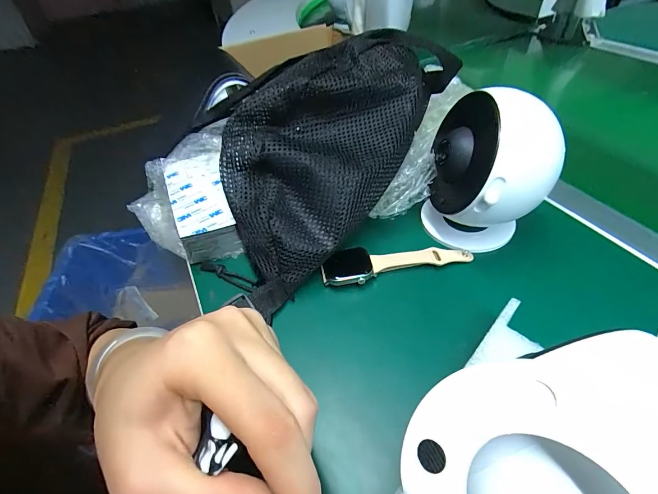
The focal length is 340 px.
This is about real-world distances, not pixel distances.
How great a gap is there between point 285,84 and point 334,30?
1.173 feet

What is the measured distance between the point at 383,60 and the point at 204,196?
0.209 m

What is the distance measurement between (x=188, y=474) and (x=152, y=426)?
1.9 cm

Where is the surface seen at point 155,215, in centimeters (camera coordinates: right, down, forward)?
(-17.5, -3.2, 34.0)

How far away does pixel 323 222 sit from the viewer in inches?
10.53

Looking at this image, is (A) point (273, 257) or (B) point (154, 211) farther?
(B) point (154, 211)

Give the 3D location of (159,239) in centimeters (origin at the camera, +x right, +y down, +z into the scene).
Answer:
(-16.6, -0.7, 33.0)

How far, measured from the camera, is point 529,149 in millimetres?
243

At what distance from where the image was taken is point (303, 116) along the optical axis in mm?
278

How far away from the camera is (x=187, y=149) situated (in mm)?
371

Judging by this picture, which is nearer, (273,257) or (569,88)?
(273,257)

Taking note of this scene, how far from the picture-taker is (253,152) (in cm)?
25.1

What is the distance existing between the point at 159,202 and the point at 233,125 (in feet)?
0.445

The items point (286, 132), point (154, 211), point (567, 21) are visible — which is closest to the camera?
point (286, 132)

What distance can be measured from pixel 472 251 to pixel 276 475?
261mm

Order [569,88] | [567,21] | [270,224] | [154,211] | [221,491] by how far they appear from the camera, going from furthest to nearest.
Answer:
[569,88] > [567,21] > [154,211] > [270,224] > [221,491]

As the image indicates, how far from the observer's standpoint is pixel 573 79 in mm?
729

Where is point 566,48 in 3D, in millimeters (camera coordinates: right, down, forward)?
(501, -418, 707)

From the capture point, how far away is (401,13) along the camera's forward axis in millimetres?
528

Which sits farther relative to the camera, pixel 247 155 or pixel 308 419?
pixel 247 155

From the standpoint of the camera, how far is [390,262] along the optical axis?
11.55 inches

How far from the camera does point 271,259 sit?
10.31 inches

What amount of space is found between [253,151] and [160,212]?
0.152 m
